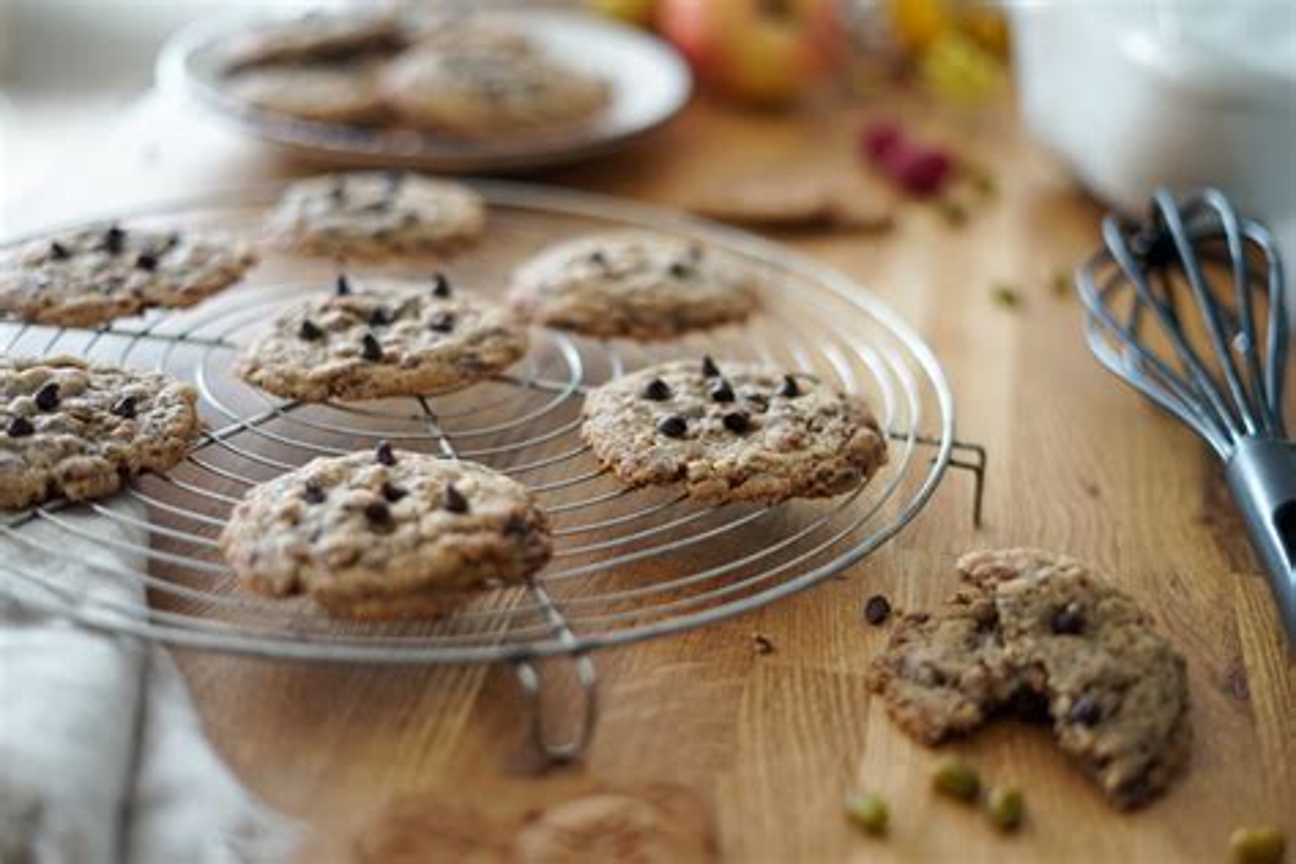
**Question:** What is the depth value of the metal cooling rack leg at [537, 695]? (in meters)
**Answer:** About 0.541 m

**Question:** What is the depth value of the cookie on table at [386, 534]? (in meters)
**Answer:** About 0.541 m

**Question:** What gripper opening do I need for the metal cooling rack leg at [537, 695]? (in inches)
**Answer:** About 0.7 in

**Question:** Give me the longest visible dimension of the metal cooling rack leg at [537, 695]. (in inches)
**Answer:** About 1.6 in

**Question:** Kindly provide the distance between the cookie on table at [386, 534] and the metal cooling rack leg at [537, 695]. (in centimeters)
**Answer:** About 5.4 cm

